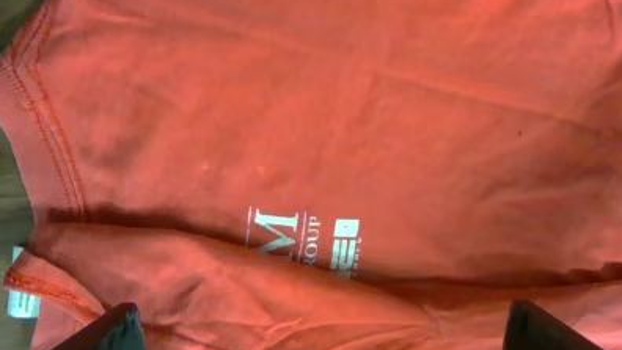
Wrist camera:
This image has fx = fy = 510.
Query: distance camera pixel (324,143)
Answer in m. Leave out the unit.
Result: 0.273
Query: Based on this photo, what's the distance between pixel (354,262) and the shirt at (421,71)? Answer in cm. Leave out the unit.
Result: 11.6
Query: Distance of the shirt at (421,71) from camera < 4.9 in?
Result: no
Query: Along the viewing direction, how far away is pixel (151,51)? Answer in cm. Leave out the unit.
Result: 23.3
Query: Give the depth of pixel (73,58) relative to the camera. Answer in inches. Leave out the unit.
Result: 8.8
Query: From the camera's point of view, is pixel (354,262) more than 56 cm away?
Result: no
